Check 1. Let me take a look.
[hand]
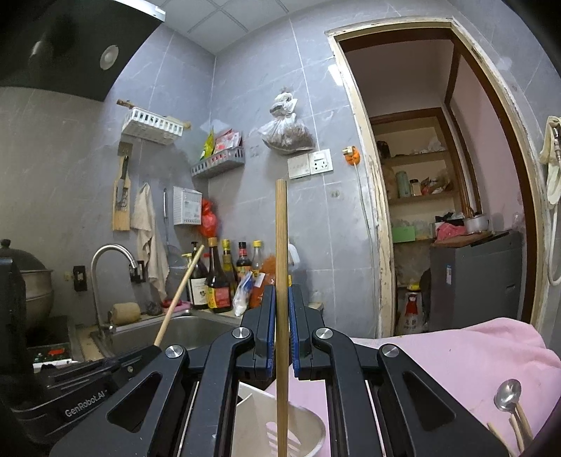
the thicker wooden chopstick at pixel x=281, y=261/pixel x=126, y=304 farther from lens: Pixel x=126, y=304
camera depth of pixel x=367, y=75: 140.3 centimetres
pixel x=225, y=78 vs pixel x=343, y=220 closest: Pixel x=343, y=220
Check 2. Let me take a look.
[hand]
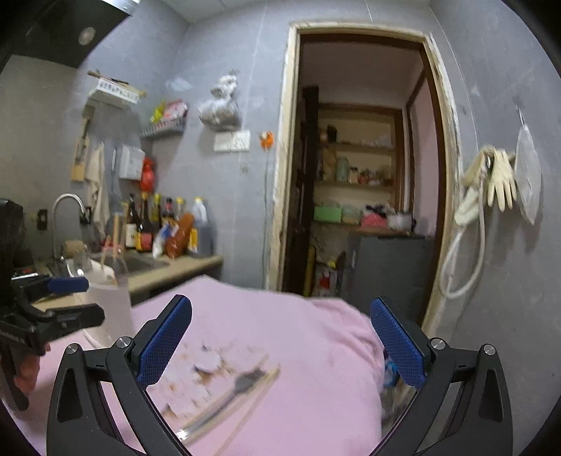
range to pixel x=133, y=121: 83.6 centimetres
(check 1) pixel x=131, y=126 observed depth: 60.1 centimetres
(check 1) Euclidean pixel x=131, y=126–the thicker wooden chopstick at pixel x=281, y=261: 84.5 centimetres
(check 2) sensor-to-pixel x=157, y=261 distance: 74.0 centimetres
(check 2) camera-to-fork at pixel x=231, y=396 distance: 21.5 centimetres
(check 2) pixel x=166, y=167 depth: 99.4 centimetres
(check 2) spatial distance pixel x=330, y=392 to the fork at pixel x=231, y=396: 13.2 centimetres
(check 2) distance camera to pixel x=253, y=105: 82.9 centimetres
